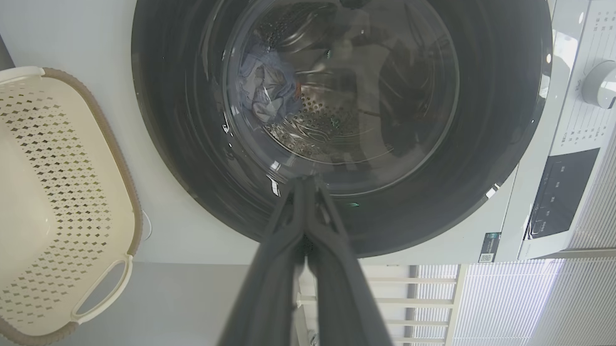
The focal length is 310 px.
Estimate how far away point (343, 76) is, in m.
0.412
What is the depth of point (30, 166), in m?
0.443
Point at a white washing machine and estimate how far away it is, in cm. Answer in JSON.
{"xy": [334, 45], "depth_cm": 39.3}
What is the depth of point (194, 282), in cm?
90.4
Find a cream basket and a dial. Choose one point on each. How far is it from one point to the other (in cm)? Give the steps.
Cream basket: pixel (28, 211), depth ≈ 44.4 cm
Dial: pixel (606, 87), depth ≈ 34.4 cm
Gap across the image ≈ 79.1 cm
Depth gap = 44.4 - 34.4 = 10.0 cm
Total distance = √(gap across the image² + depth gap²) = √(79.1² + 10.0²) = 79.7 cm
